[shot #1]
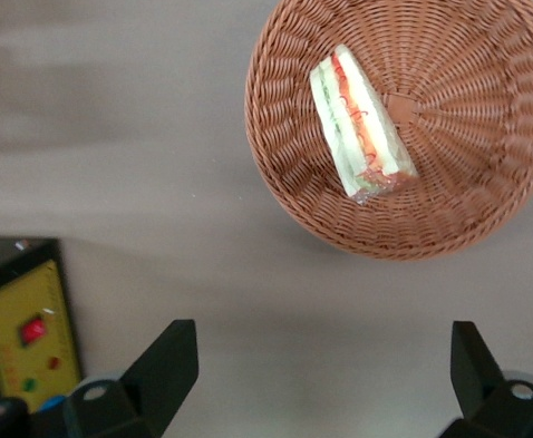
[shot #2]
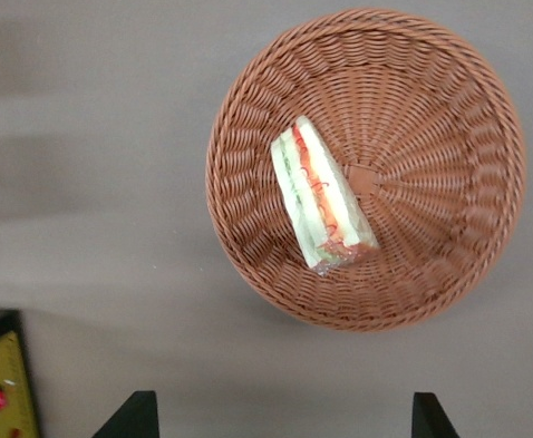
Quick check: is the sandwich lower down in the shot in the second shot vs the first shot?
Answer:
Yes
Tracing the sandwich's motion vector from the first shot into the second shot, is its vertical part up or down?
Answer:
Down
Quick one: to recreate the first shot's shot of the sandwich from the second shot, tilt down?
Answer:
Yes
